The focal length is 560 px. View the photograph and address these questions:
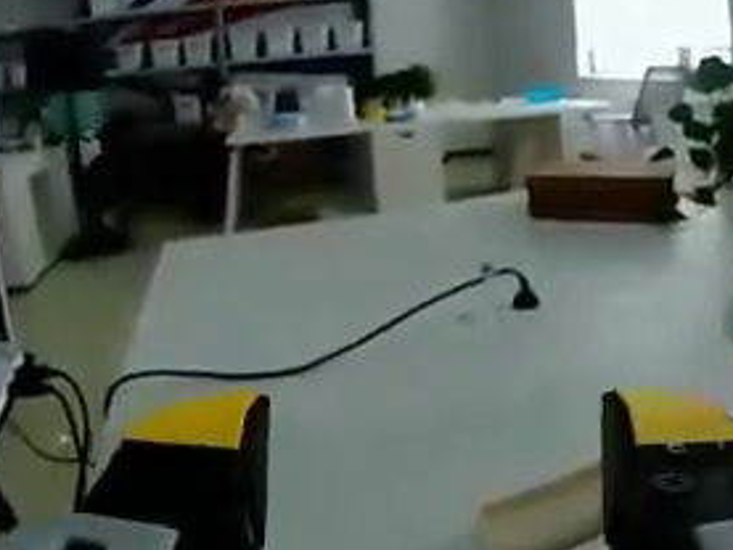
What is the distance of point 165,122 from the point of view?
5.192 meters

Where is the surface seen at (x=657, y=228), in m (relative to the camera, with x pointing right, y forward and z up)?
(0.547, 0.961, 0.070)

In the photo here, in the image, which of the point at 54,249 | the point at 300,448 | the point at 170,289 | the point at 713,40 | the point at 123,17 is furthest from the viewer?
the point at 123,17

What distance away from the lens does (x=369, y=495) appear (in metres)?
0.447

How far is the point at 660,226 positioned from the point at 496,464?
2.419ft

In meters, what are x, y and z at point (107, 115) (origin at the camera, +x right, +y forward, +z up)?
(-2.682, 5.106, 1.446)

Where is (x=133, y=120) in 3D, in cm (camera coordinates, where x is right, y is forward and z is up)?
(-239.9, 518.7, 141.7)

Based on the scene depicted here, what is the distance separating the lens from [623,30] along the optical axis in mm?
3850

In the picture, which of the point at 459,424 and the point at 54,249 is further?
the point at 54,249

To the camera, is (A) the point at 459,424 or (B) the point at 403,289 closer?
(A) the point at 459,424

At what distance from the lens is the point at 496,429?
50.9 cm

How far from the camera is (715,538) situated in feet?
0.204

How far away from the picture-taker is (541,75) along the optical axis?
5.105 metres

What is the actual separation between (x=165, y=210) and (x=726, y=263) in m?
4.975

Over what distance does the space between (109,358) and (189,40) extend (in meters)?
4.010

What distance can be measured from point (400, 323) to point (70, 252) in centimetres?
403.8

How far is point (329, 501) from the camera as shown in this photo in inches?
17.51

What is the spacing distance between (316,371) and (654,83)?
10.136ft

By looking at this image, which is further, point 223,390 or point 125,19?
point 125,19

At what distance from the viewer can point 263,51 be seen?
17.689 feet

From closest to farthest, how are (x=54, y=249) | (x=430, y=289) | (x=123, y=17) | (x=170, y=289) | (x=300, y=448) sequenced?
(x=300, y=448)
(x=430, y=289)
(x=170, y=289)
(x=54, y=249)
(x=123, y=17)

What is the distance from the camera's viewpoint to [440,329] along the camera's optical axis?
72.3cm

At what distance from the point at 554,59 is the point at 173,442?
5.469 m
